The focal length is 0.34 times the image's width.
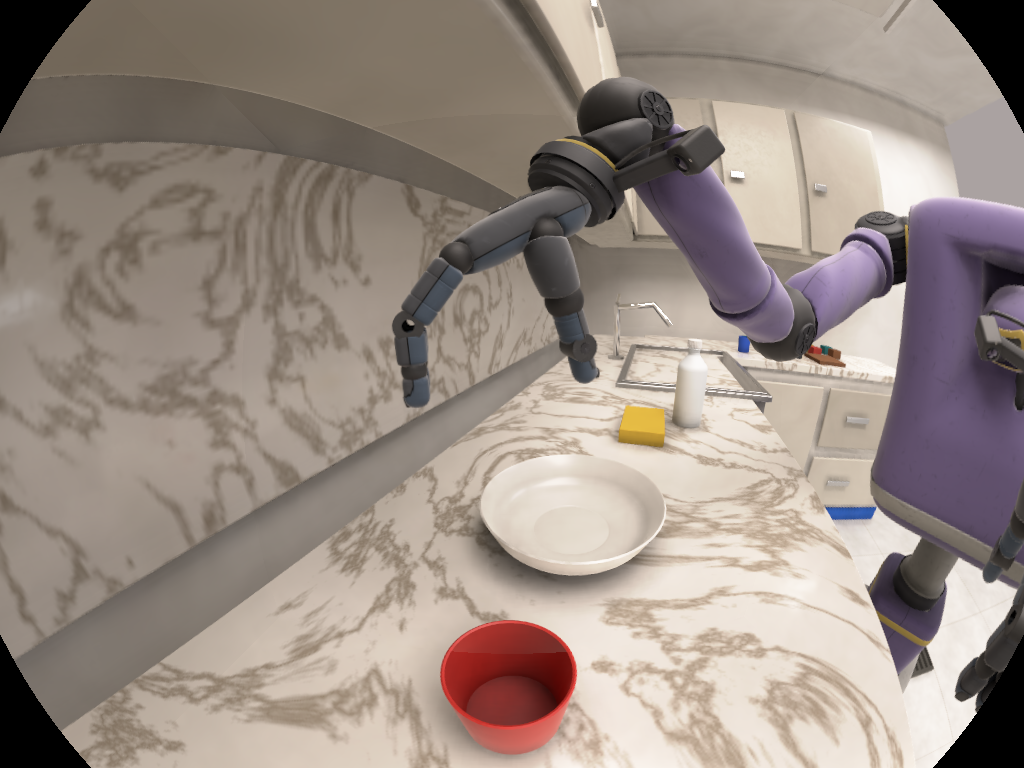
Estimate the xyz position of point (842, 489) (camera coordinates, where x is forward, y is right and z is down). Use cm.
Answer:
(122.6, 185.9, 59.3)

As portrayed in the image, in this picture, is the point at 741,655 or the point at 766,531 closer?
the point at 741,655

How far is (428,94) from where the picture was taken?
0.306m

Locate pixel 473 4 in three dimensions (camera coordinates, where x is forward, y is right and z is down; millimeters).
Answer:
(156, -32, -313)

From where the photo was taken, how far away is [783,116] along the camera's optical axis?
1.036 meters

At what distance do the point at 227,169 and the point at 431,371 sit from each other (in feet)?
2.087

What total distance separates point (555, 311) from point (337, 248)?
514 mm

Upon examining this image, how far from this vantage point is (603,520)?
0.408m

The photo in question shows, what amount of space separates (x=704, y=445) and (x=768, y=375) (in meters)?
1.154

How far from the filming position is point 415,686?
197 millimetres

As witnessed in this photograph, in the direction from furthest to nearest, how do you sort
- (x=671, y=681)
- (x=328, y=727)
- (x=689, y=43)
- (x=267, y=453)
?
1. (x=689, y=43)
2. (x=267, y=453)
3. (x=671, y=681)
4. (x=328, y=727)

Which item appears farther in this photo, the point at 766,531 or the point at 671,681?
the point at 766,531

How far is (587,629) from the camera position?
25.7 cm

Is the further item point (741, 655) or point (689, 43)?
point (689, 43)

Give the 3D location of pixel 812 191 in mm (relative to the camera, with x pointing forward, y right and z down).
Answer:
(1118, 1600, -1025)

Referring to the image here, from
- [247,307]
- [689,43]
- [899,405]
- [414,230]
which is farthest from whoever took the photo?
[689,43]

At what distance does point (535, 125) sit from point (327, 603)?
2.219ft

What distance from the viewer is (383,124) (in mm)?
367

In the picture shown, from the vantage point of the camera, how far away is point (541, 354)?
6.014 ft

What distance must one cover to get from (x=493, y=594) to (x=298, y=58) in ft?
1.891

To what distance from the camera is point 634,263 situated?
2036 millimetres

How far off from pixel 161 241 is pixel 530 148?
0.591 metres

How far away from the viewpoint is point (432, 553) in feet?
1.202
